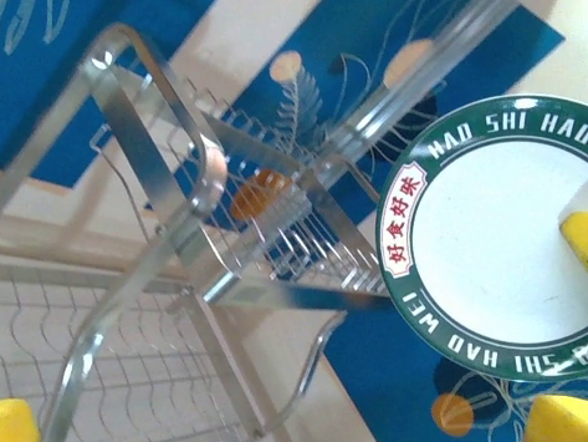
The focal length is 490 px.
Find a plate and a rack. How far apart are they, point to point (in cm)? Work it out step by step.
Plate: at (485, 278), depth: about 31.5 cm
Rack: at (119, 359), depth: about 65.5 cm
Offset in the image plane: about 36.8 cm
Depth offset = 65.5 - 31.5 = 34.0 cm
Total distance = sqrt(offset in the image plane^2 + depth offset^2) = sqrt(36.8^2 + 34.0^2) = 50.1 cm
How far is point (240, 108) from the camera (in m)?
0.714
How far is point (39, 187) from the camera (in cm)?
64.8
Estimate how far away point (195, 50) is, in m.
0.601
